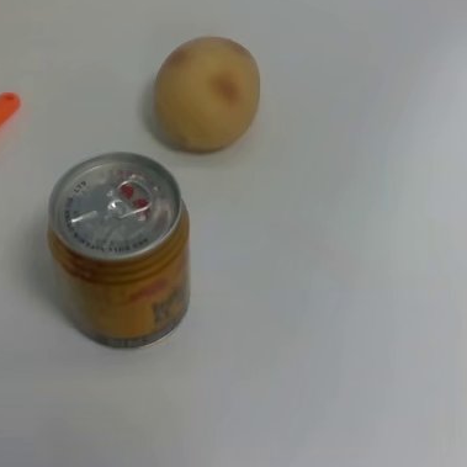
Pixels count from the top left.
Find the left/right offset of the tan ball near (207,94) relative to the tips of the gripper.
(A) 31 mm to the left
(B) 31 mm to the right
A
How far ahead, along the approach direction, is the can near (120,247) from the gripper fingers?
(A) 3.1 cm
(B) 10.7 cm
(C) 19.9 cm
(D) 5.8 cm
C
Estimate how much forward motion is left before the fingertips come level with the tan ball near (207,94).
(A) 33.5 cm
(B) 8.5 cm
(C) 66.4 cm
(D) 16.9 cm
A
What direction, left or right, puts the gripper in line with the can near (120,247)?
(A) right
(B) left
B
